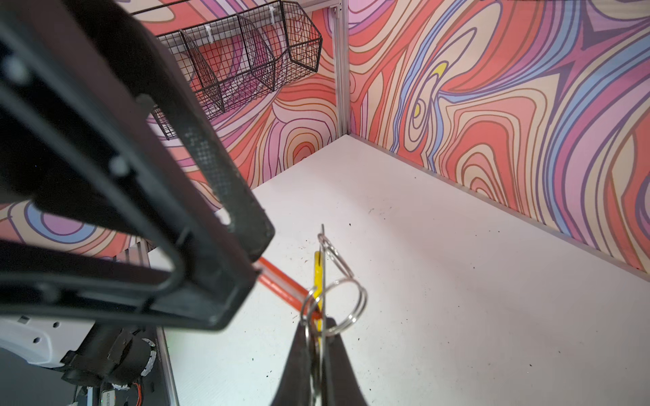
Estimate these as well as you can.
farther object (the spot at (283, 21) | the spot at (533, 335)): the spot at (283, 21)
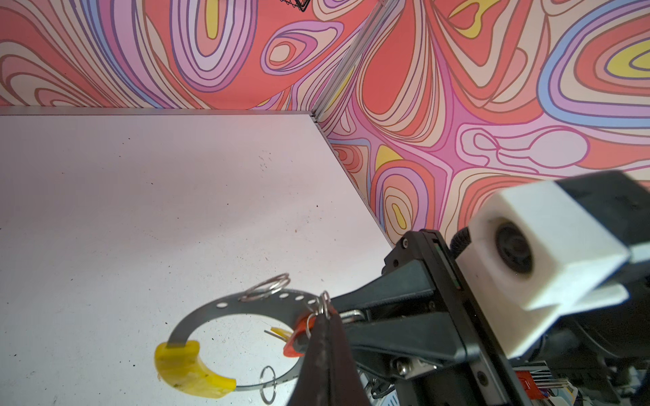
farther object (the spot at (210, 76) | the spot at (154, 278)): the spot at (210, 76)
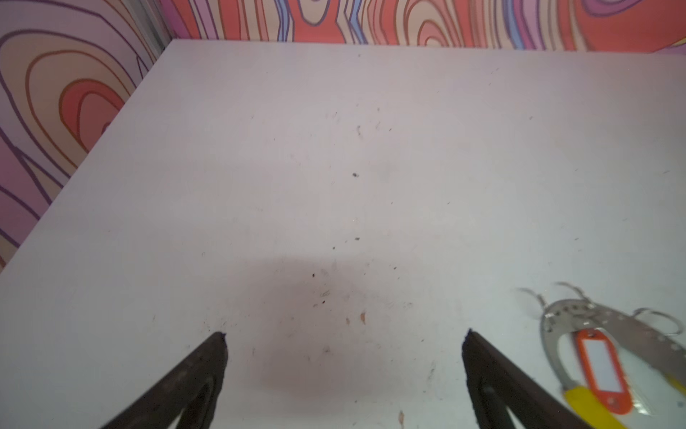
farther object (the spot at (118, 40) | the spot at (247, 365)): the spot at (118, 40)
